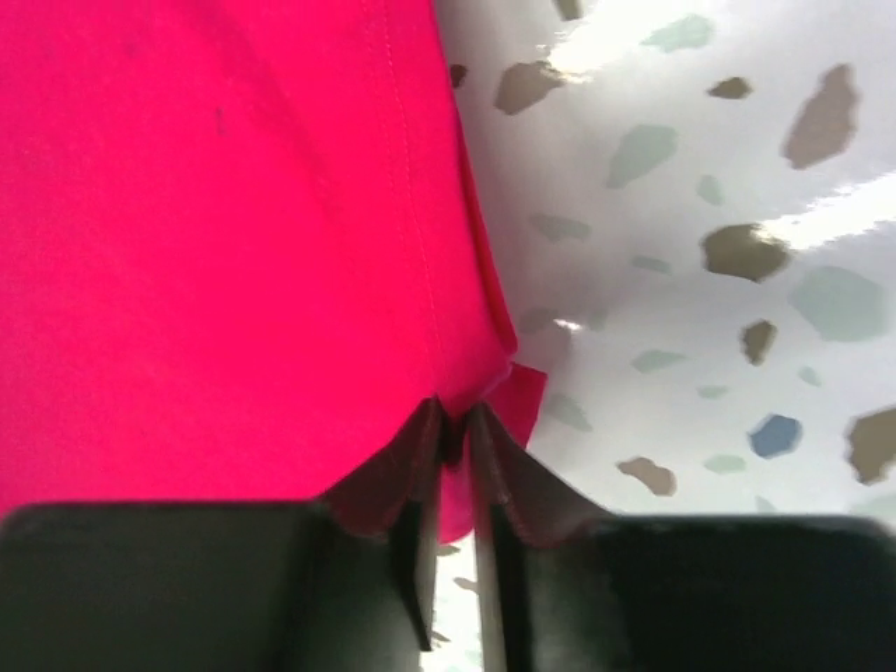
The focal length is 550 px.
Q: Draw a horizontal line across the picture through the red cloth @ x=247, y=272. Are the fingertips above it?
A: No.
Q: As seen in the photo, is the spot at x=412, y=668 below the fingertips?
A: Yes.
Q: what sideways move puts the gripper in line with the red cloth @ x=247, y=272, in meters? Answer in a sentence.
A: The off-center distance of the red cloth @ x=247, y=272 from the gripper centerline is 0.07 m left.
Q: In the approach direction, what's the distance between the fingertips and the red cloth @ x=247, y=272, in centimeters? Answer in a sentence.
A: For the fingertips to be even with the red cloth @ x=247, y=272, the arm must advance 6 cm.
